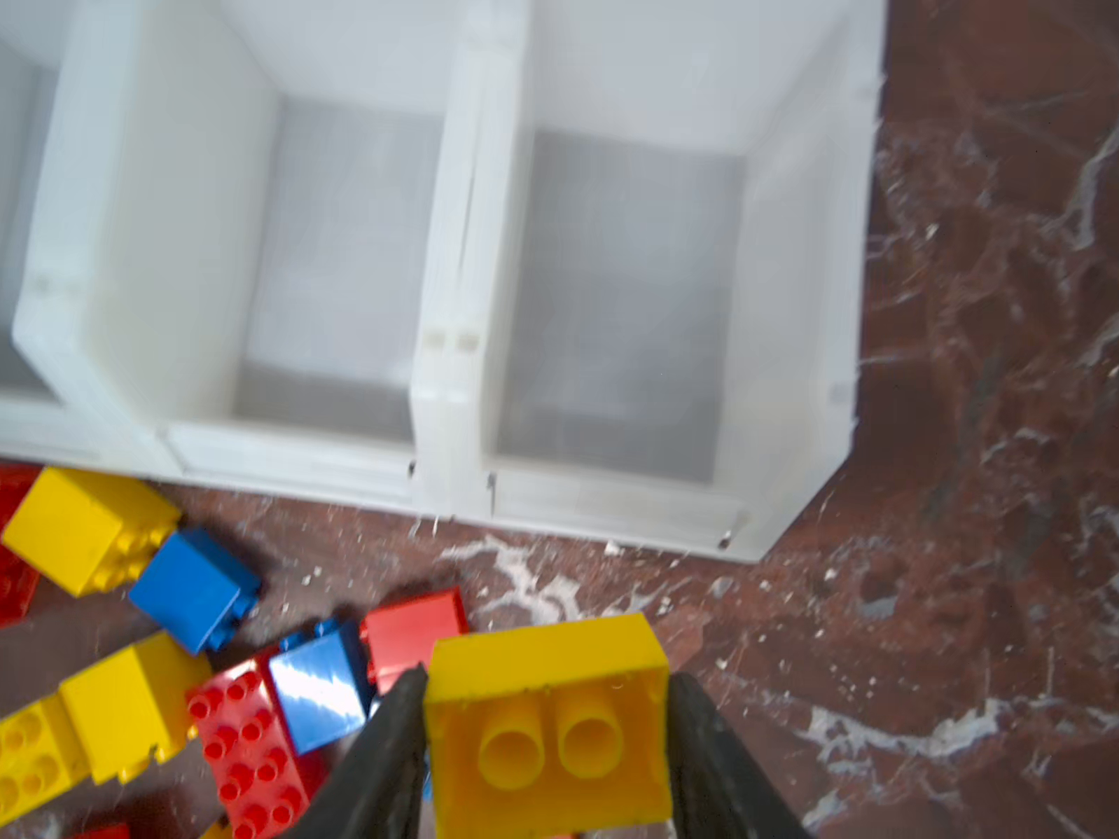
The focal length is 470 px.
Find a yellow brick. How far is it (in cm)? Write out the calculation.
Location: (545, 700)
Endpoints: (429, 743), (666, 716)
Size in the image = √((666 − 429)² + (743 − 716)²) = 239 px
True size ≈ 4.2 cm
Distance from the camera = focal length × true size / size in the image = 470 × 4.2 / 239 = 8.3 cm
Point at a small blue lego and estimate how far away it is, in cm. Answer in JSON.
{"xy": [316, 668], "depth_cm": 19.6}
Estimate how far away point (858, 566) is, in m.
0.214
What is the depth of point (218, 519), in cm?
21.6
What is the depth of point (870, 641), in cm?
21.2
